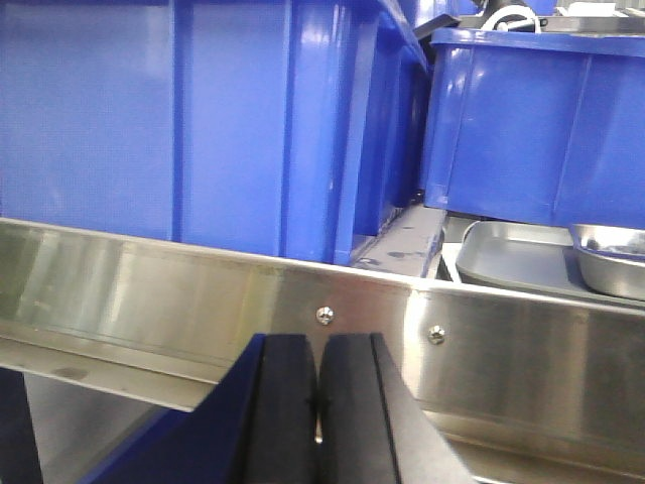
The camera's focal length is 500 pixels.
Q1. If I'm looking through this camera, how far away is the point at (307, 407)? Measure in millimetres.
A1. It's about 85 mm away.

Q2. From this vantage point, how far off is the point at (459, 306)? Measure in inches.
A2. It's 9.6 in away.

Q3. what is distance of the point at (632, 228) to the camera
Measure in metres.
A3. About 0.439 m from the camera.

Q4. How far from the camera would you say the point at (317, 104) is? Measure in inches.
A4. Its depth is about 11.1 in.

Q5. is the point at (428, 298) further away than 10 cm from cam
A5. Yes.

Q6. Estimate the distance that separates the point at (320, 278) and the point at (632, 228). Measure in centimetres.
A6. About 32.8 cm apart.

